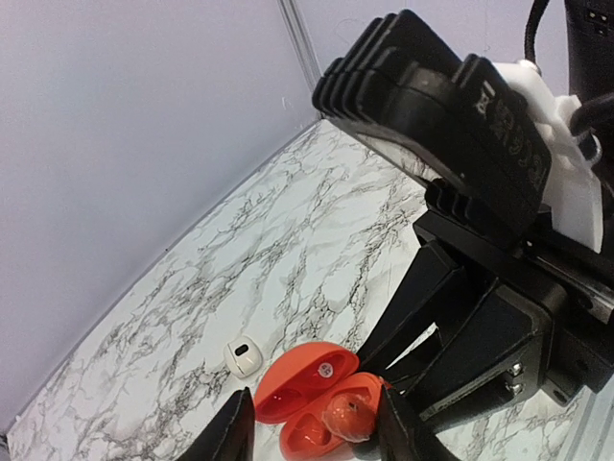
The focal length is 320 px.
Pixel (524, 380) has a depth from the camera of 9.2 centimetres.
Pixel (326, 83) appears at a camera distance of 6.1 centimetres.
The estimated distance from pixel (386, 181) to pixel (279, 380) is 49.5 centimetres.
